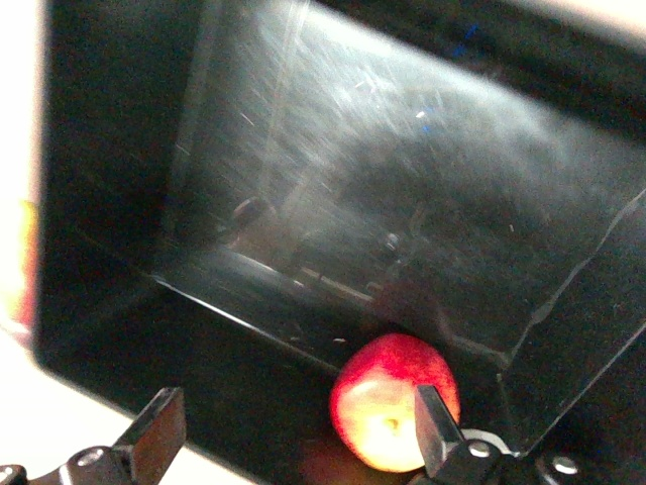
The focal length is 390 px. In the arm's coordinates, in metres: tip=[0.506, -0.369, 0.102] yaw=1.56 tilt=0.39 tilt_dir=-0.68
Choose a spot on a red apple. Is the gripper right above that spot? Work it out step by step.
Red apple: at (389, 409)
Spot straight below the gripper: (352, 274)
Error right in the picture ≈ 0.034 m
Error up in the picture ≈ -0.061 m
Picture right, in the arm's axes = (cos(yaw), sin(yaw)) = (cos(1.56), sin(1.56)) = (0.011, 1.000)
Picture up, in the arm's axes = (-sin(yaw), cos(yaw)) = (-1.000, 0.011)
Move = error right × picture right + error up × picture up = 0.034 × (0.011, 1.000) + (-0.061) × (-1.000, 0.011) = (0.061, 0.033) m
Target = tip + move = (0.506, -0.369) + (0.061, 0.033) = (0.567, -0.336) m
Distance to move = √(0.061² + 0.033²) = 0.069 m
Lined up (within 0.02 m)? 0.069 ≥ 0.02, so no
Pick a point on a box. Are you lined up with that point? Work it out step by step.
Box: at (352, 152)
Spot straight below the gripper: (352, 274)
Error right in the picture ≈ 0.000 m
Error up in the picture ≈ 0.082 m
Picture right, in the arm's axes = (cos(yaw), sin(yaw)) = (cos(1.56), sin(1.56)) = (0.011, 1.000)
Picture up, in the arm's axes = (-sin(yaw), cos(yaw)) = (-1.000, 0.011)
Move = error right × picture right + error up × picture up = 0.000 × (0.011, 1.000) + 0.082 × (-1.000, 0.011) = (-0.082, 0.001) m
Target = tip + move = (0.506, -0.369) + (-0.082, 0.001) = (0.424, -0.368) m
Distance to move = √((-0.082)² + 0.001²) = 0.082 m
Lined up (within 0.02 m)? 0.082 ≥ 0.02, so no
